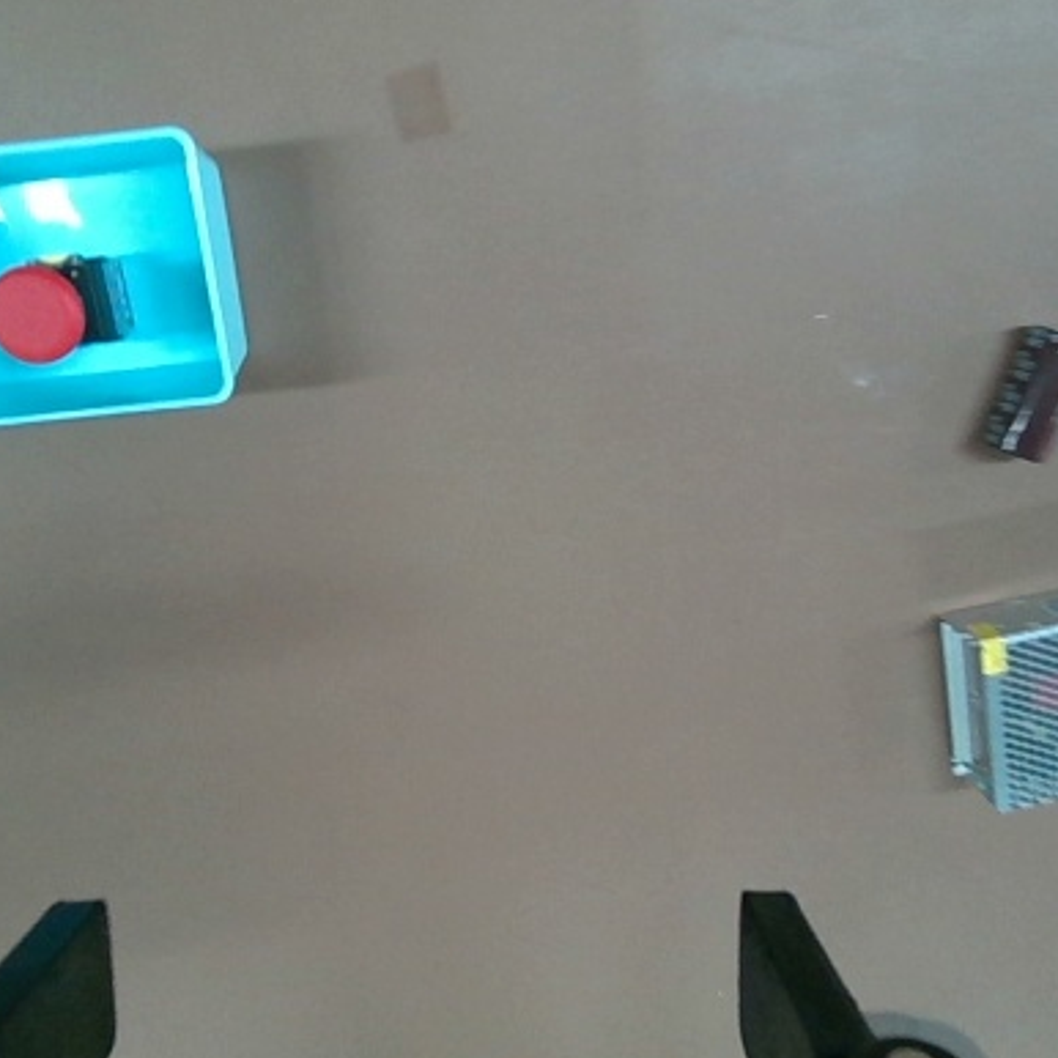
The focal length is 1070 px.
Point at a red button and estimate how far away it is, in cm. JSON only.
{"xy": [37, 316], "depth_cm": 41.7}
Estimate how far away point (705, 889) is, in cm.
59.1
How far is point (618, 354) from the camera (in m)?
0.506
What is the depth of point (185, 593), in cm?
53.1
